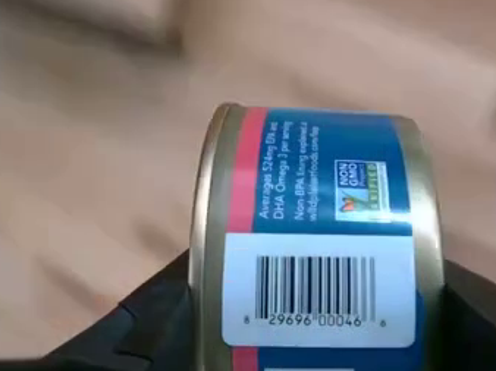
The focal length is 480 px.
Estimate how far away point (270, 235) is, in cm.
8.2
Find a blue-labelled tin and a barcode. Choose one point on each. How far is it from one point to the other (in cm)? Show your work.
Blue-labelled tin: pixel (319, 214), depth ~ 8.3 cm
Barcode: pixel (311, 292), depth ~ 7.9 cm
Gap in the image plane ~ 1.3 cm
Depth gap = 8.3 - 7.9 = 0.4 cm
Straight-line distance = sqrt(gap in the image plane**2 + depth gap**2) = sqrt(1.3**2 + 0.4**2) = 1.4 cm
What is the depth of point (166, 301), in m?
0.076
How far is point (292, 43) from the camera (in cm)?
27.1
